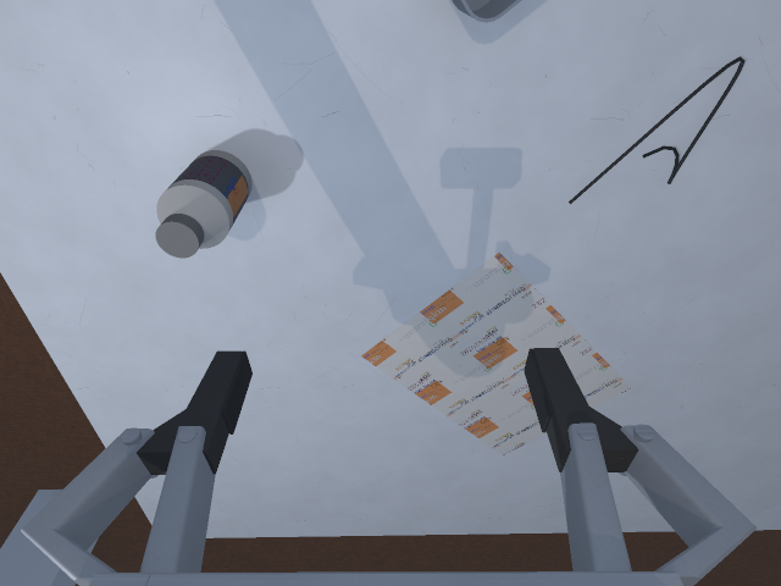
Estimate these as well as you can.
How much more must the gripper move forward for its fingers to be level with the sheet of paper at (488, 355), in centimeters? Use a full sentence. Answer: Ignoring sideways offset, the sheet of paper at (488, 355) is ahead of the fingertips along the approach axis by 28.4 cm.
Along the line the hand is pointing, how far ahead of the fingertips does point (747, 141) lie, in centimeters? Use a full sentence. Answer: The fingertips would draw level with point (747, 141) after a forward move of 30.1 cm.
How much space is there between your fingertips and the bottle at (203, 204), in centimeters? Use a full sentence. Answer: Distance from the claw tips to the bottle at (203, 204) is estimated at 25.0 cm.
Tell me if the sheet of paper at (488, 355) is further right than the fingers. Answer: Yes.
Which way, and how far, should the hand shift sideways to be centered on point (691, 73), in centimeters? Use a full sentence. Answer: To be in line with point (691, 73), the fingertips should slide 24.9 cm to the right.
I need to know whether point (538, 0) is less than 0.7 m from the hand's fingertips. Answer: Yes.
